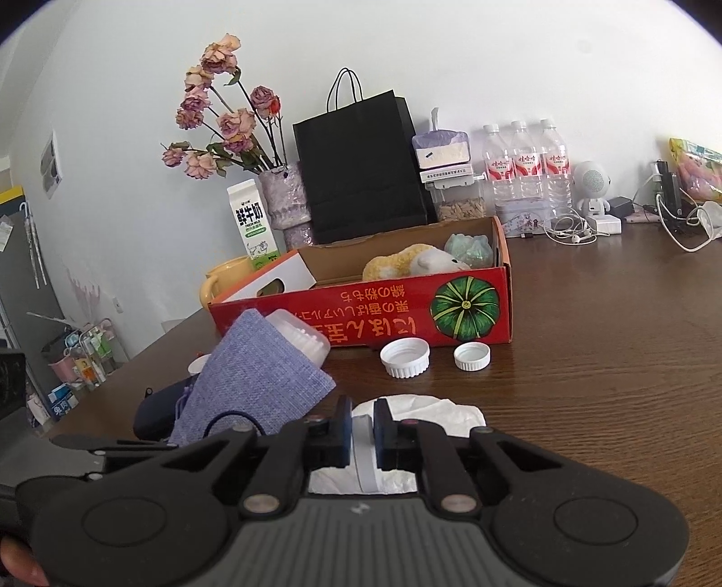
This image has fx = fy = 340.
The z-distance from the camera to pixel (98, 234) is 123.3 cm.
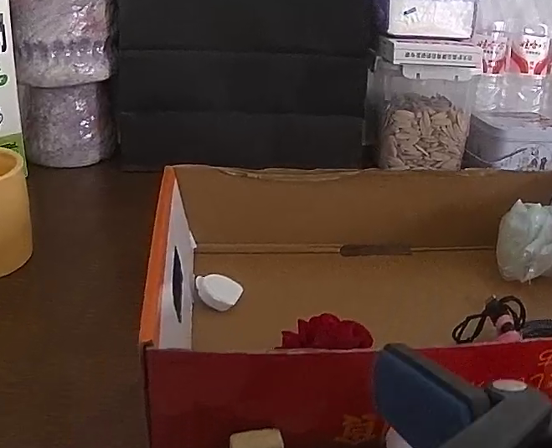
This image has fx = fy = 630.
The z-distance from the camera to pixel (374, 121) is 67.3 cm.
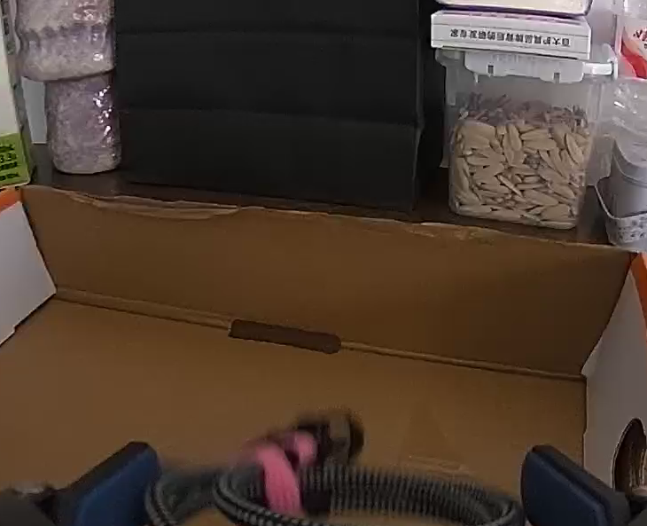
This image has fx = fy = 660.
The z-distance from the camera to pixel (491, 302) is 28.5 cm.
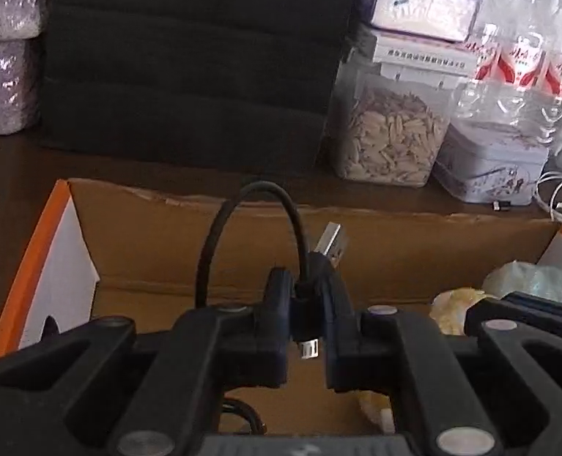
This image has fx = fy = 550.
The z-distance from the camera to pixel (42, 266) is 22.3 cm.
